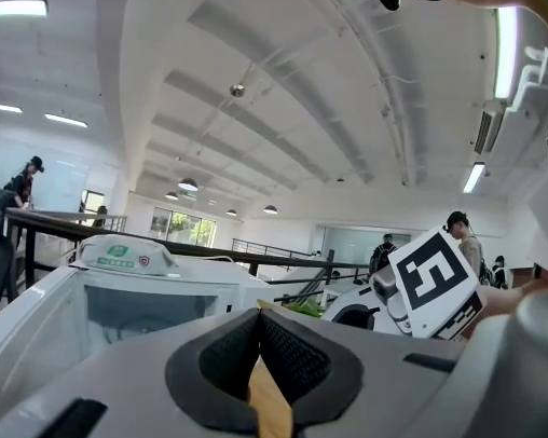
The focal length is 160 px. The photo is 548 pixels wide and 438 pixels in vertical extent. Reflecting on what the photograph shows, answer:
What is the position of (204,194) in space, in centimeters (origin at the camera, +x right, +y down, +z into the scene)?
(-262.0, -94.7, 581.2)

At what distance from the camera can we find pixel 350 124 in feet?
9.75

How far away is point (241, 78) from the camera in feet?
7.56

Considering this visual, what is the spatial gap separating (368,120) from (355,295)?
11.985 ft

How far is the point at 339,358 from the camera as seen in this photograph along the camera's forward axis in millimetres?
50

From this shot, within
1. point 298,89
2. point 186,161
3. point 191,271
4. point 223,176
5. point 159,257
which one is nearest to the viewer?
point 159,257

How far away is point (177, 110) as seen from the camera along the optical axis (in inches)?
117.76

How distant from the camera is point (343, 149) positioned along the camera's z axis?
3.66m

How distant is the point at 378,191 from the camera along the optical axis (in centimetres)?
466.5

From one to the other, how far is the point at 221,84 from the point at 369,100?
260.6 cm

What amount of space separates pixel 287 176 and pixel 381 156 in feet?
10.16

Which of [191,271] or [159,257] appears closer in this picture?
[159,257]

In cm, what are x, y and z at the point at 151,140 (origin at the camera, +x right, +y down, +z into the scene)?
(-353.7, -238.0, 380.9)

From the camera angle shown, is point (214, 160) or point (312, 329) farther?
point (214, 160)

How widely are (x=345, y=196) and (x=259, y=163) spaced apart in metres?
3.02

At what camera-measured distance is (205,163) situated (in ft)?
16.54

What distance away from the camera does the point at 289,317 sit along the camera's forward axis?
0.09 m

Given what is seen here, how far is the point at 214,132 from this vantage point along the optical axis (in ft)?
12.50

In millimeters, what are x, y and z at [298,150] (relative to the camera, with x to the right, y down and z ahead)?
(687, -1899, 4365)

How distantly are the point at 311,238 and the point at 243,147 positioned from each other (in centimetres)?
368.3

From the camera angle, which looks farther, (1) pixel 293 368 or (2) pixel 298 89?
(2) pixel 298 89

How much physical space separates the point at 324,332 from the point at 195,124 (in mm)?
4636

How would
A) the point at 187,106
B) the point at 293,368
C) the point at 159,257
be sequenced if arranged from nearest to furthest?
the point at 293,368, the point at 159,257, the point at 187,106
